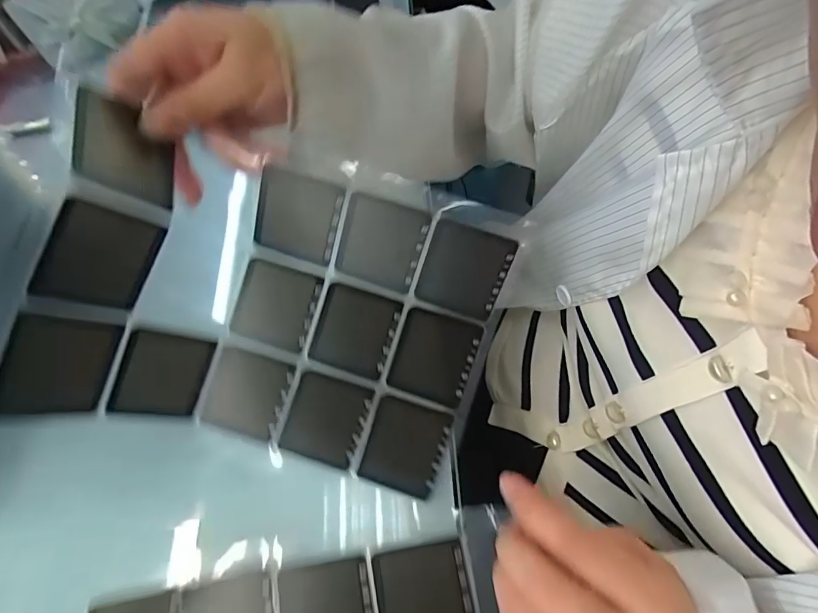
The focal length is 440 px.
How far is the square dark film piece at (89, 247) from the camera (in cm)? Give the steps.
Edges: (46, 243), (146, 277)
Real size: about 5.4 cm
Size in pixels = sqrt((146 - 46)^2 + (277 - 243)^2) = 106 px
Distance = focal length * real size / size in pixels = 440 * 5.4 / 106 = 22.4 cm
